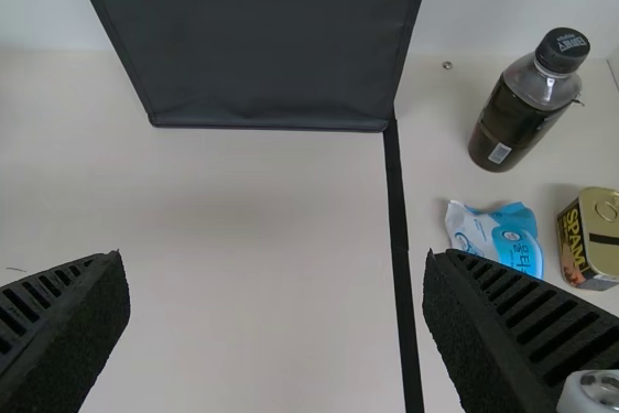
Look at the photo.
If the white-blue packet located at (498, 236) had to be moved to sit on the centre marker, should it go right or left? left
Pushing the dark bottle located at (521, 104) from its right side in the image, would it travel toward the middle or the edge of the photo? the middle
